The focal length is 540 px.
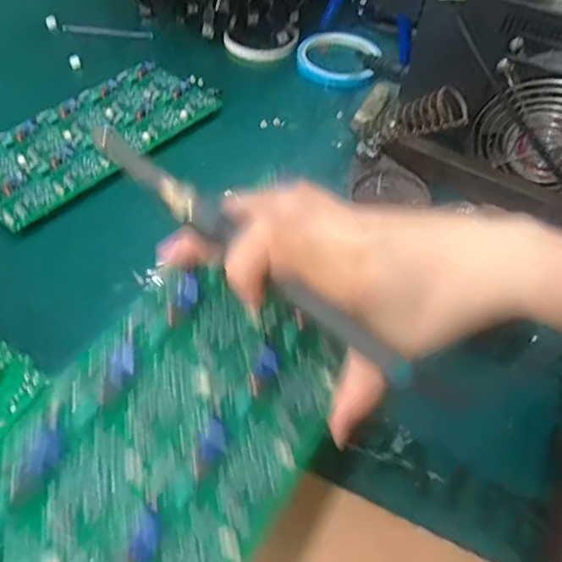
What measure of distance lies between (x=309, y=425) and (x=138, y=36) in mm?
509

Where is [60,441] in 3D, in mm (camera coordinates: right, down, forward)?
(-87, 63, 212)

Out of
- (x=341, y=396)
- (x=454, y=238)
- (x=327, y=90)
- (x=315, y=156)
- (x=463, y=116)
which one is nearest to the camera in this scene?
(x=454, y=238)

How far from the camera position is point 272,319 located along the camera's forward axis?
27.5 cm

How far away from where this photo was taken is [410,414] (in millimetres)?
345

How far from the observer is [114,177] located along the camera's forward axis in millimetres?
449

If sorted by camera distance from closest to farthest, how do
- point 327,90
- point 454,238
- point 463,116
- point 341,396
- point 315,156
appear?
1. point 454,238
2. point 341,396
3. point 463,116
4. point 315,156
5. point 327,90

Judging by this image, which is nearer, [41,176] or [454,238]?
[454,238]

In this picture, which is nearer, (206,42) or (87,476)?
(87,476)

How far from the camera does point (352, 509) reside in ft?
1.005

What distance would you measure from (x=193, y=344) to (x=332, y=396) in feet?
0.251

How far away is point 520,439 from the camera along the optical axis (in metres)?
0.344

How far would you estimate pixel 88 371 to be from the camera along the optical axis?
0.227 m

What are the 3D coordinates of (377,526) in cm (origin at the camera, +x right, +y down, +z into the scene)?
(5.4, 13.8, 30.3)

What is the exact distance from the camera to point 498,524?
31.4 cm

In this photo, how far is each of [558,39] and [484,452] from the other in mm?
298

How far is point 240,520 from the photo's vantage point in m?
0.230

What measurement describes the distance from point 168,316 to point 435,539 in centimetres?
19.5

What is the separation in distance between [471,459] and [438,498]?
1.32 inches

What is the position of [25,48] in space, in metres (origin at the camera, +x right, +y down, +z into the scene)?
(-0.264, -0.240, 0.557)

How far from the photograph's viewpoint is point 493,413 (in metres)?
0.349

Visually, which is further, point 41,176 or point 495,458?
point 41,176

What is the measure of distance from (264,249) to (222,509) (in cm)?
11.2
